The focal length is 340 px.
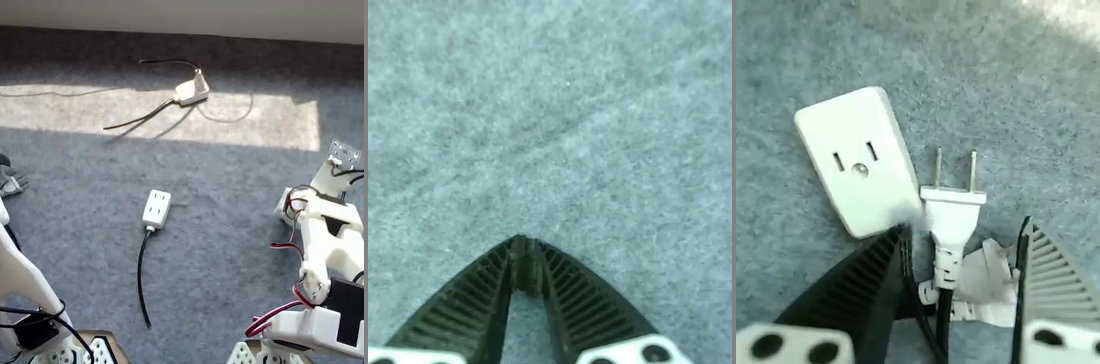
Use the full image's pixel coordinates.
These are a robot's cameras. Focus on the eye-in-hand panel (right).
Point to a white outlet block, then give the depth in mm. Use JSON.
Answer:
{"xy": [857, 159], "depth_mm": 114}

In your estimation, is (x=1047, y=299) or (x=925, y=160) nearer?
(x=1047, y=299)

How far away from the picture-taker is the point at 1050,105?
0.395ft

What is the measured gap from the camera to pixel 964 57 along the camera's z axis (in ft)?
0.388

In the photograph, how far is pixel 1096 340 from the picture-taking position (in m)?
0.073

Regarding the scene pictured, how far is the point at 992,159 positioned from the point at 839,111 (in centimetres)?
5.7

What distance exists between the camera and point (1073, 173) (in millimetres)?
126

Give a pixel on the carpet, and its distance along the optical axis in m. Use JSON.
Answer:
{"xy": [1081, 114], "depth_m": 0.120}

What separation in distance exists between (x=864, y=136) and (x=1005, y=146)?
5.2 cm

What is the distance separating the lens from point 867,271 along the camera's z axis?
10.1 cm

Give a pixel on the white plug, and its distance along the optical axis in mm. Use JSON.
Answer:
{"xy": [950, 215], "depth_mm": 123}

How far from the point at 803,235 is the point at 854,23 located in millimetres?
84

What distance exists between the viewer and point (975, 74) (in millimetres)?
119

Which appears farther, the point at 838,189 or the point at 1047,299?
the point at 838,189

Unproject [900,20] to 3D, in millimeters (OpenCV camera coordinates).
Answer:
(-6, -55, 116)

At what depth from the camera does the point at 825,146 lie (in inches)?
4.45

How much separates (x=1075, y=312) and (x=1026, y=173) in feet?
0.189

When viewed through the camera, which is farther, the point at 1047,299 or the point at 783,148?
the point at 783,148

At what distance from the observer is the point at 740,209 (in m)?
0.141

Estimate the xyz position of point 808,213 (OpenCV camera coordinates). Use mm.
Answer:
(-44, 13, 139)
